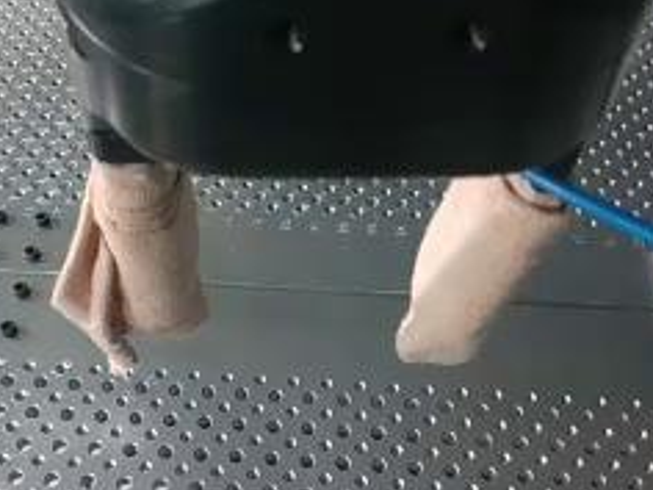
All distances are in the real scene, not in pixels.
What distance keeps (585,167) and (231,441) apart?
0.33 meters

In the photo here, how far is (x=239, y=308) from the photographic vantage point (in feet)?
1.75

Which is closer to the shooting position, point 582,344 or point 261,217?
point 582,344

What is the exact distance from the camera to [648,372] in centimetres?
52.3

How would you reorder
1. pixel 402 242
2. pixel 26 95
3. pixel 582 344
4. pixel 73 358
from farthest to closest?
pixel 26 95, pixel 402 242, pixel 582 344, pixel 73 358

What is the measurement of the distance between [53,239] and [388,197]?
23.4 centimetres

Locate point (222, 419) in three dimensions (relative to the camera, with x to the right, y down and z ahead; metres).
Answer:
(-0.060, 0.101, 0.482)

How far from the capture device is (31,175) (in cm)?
59.3

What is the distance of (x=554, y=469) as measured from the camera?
0.48 meters

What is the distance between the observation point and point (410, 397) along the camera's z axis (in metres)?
0.50

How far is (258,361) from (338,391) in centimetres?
5.2

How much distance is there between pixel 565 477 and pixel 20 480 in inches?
11.82

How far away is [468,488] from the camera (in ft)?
1.53

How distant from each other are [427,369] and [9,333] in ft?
0.84

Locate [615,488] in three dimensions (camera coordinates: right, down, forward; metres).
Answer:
(0.157, 0.133, 0.473)

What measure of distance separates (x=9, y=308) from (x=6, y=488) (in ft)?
0.40

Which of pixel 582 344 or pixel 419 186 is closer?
pixel 582 344

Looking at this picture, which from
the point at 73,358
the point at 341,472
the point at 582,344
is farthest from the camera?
the point at 582,344

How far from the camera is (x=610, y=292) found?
0.56m

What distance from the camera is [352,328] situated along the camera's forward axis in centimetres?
52.9

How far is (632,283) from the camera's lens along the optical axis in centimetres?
56.6

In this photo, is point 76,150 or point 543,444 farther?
point 76,150

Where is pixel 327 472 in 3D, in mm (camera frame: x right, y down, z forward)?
(1, 126, 466)
